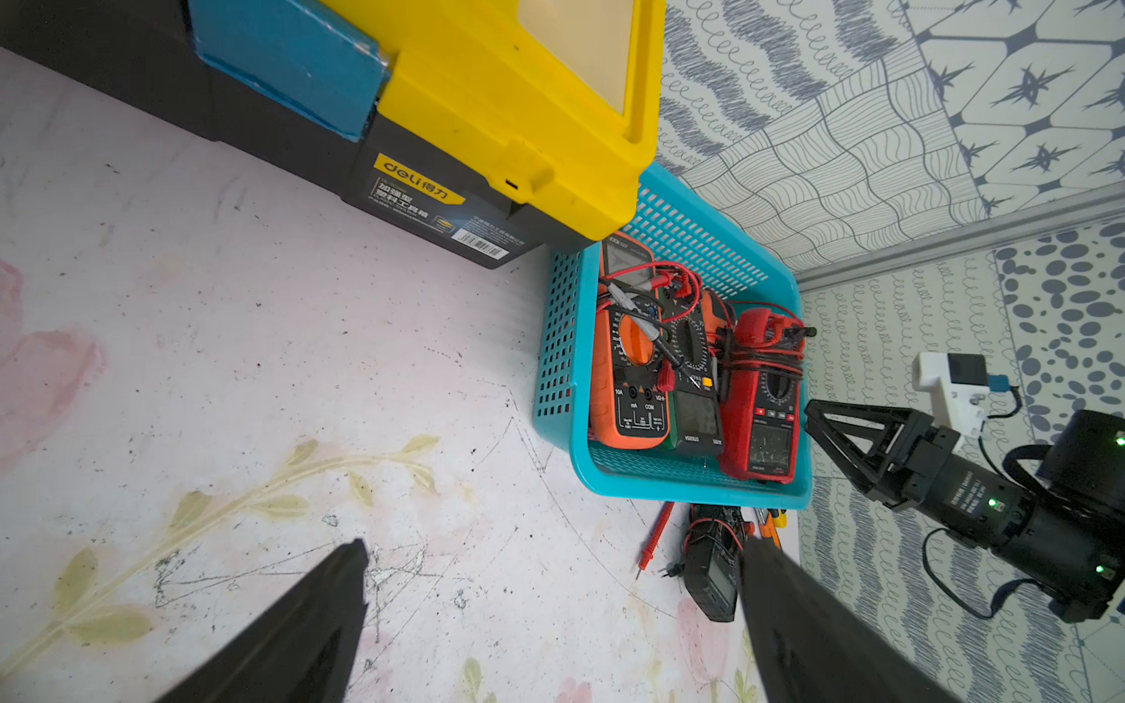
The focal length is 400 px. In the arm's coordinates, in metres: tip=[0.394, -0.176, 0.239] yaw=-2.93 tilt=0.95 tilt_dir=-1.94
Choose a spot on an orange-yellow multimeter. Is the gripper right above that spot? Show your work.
Orange-yellow multimeter: pixel (627, 401)
Spot straight below the gripper: (358, 501)
Error right in the image ~ 0.162 m
Error up in the image ~ 0.064 m
Image right, in the arm's axes = (cos(yaw), sin(yaw)) = (cos(-2.93), sin(-2.93)) = (-0.978, -0.210)
Image up, in the arm's axes = (-sin(yaw), cos(yaw)) = (0.210, -0.978)
Move = error right * image right + error up * image up = 0.162 * (-0.978, -0.210) + 0.064 * (0.210, -0.978) = (-0.145, -0.097) m
Target = tip + move = (0.394, -0.176) + (-0.145, -0.097) = (0.249, -0.273) m
Length of the move = sqrt((-0.145)**2 + (-0.097)**2) = 0.174 m
Lined up (within 0.02 m)? 0.174 >= 0.02, so no
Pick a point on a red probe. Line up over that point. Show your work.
Red probe: pixel (650, 545)
Spot straight below the gripper: (358, 501)
Error right in the image ~ 0.284 m
Error up in the image ~ -0.056 m
Image right, in the arm's axes = (cos(yaw), sin(yaw)) = (cos(-2.93), sin(-2.93)) = (-0.978, -0.210)
Image up, in the arm's axes = (-sin(yaw), cos(yaw)) = (0.210, -0.978)
Move = error right * image right + error up * image up = 0.284 * (-0.978, -0.210) + (-0.056) * (0.210, -0.978) = (-0.290, -0.005) m
Target = tip + move = (0.394, -0.176) + (-0.290, -0.005) = (0.104, -0.181) m
Length of the move = sqrt((-0.290)**2 + (-0.005)**2) = 0.290 m
Lined up before moving (within 0.02 m)? 0.290 >= 0.02, so no
